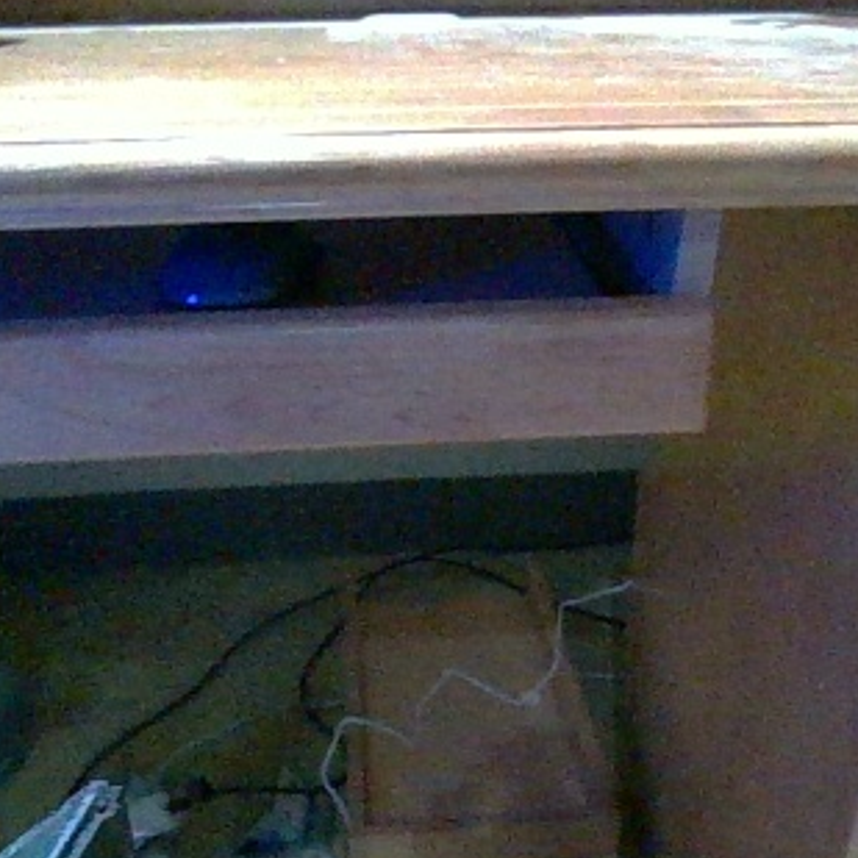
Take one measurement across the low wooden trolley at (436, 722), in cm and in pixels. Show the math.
Physical size ≈ 24.3 cm
Edges: (348, 730), (589, 710)
Size in the image = sqrt((589 - 348)^2 + (730 - 710)^2) = 242 px
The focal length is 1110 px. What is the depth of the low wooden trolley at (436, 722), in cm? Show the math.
Distance = focal length * physical size / size in the image = 1110 * 24.3 / 242 = 111.5 cm
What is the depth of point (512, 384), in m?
0.378
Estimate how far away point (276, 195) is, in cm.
34.9
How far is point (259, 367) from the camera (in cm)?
36.6
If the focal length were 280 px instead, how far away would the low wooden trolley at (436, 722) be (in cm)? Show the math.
Distance = focal length * physical size / size in the image = 280 * 24.3 / 242 = 28.1 cm
